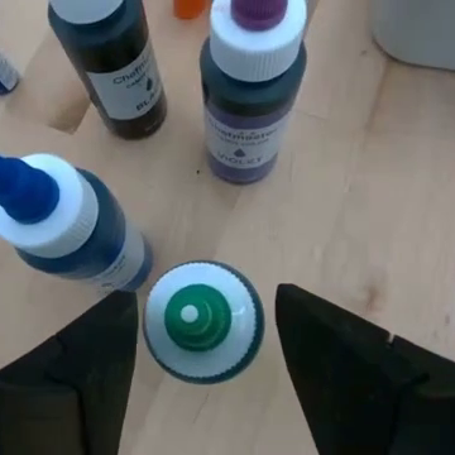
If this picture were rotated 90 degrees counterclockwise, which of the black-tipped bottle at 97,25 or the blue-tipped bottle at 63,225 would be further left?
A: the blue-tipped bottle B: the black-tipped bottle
B: the black-tipped bottle
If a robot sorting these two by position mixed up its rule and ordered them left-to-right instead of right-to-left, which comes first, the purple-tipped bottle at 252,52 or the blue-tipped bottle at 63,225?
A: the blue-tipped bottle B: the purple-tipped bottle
A: the blue-tipped bottle
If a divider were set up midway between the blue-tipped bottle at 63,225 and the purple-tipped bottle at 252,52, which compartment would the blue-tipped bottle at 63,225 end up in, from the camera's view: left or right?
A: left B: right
A: left
